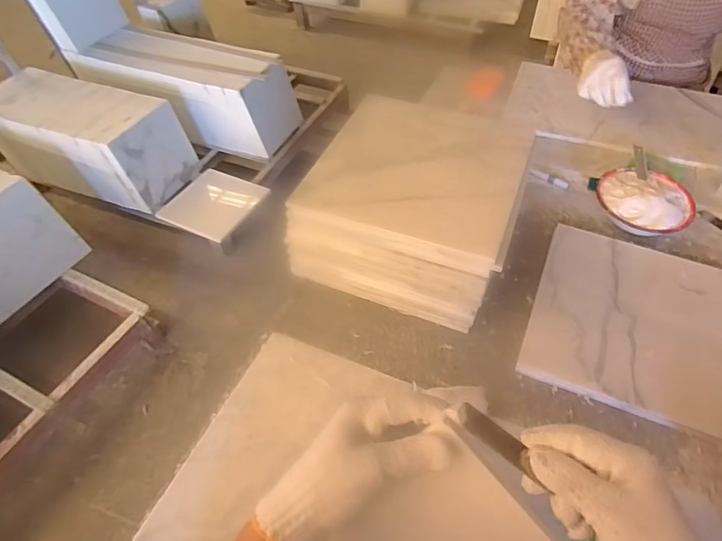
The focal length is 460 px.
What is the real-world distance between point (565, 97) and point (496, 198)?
566mm

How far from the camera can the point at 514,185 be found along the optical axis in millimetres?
659

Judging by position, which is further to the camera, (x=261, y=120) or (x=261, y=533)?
(x=261, y=120)

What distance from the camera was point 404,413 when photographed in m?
0.343

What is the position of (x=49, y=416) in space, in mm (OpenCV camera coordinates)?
(-823, 389, 1321)

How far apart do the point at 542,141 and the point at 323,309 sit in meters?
0.581

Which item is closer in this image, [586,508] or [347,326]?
[586,508]

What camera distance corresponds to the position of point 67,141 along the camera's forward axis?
165.0 cm

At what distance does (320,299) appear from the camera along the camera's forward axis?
0.742m

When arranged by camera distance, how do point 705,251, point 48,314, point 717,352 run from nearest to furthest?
point 717,352 → point 705,251 → point 48,314

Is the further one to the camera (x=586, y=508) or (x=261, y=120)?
(x=261, y=120)

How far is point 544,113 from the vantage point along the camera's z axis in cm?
99.7

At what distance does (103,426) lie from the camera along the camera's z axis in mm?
1436

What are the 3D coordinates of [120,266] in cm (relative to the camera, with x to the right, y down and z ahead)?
(-86.6, -1.3, 178.0)

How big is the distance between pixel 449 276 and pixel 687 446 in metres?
0.380

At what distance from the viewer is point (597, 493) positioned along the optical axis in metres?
0.283

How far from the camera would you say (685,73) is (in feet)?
3.539

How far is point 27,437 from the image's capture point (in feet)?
4.237

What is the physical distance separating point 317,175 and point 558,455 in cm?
51.0

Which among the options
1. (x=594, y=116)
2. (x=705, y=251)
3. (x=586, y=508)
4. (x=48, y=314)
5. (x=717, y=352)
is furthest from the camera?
(x=48, y=314)

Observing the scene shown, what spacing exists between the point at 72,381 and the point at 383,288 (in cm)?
111.2

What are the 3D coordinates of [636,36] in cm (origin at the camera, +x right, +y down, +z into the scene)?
(65.7, -55.9, 103.5)

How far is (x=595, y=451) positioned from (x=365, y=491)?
6.36 inches
